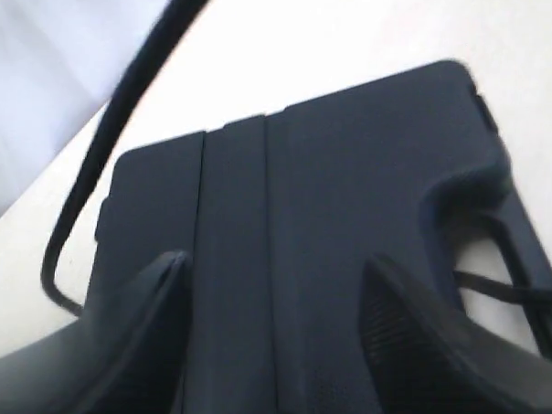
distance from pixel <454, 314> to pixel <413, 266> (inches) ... 4
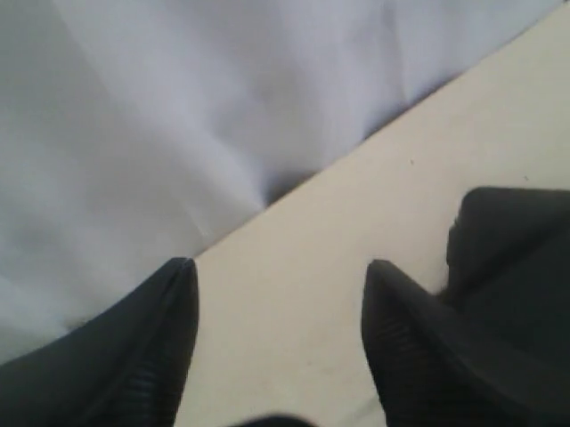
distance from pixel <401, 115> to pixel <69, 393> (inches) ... 18
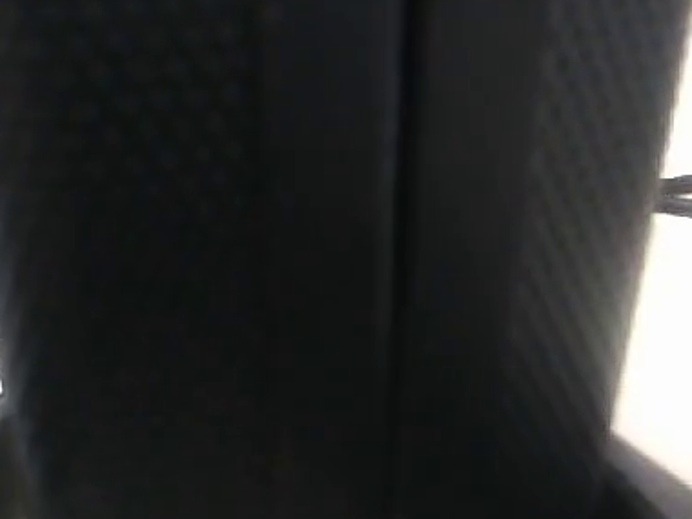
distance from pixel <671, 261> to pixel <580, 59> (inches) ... 11
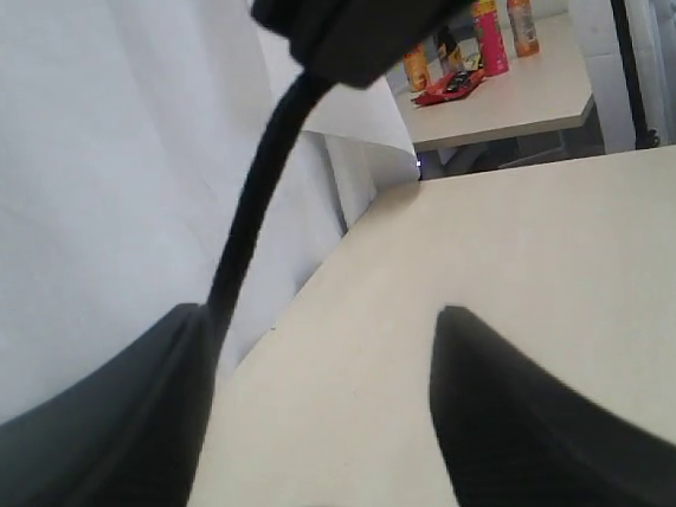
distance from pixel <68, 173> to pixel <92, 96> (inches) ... 3
